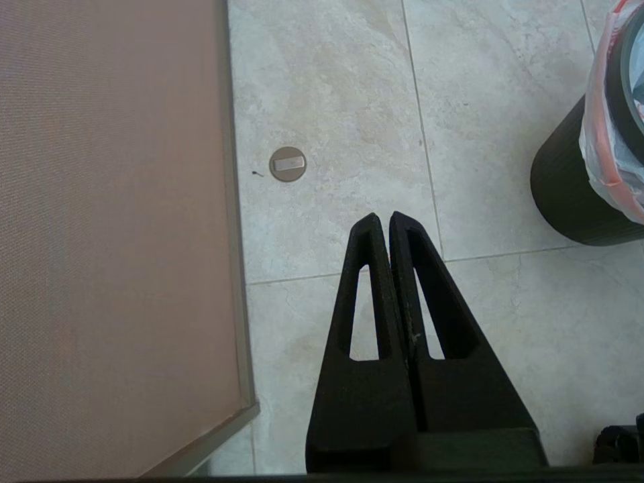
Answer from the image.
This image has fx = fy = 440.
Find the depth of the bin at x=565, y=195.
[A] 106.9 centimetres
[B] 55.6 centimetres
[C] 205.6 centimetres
B

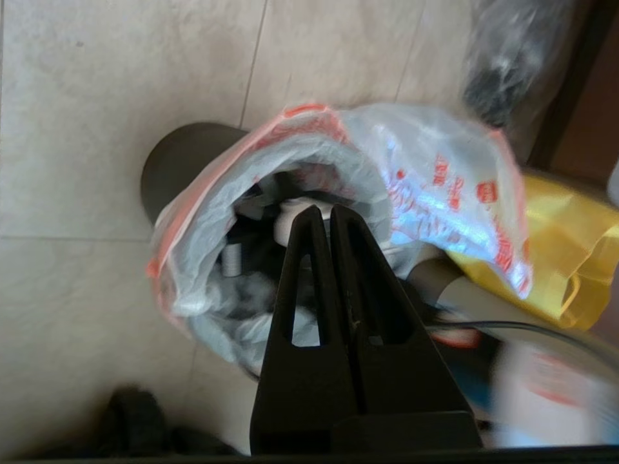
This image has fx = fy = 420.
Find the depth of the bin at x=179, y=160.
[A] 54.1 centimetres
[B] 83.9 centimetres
A

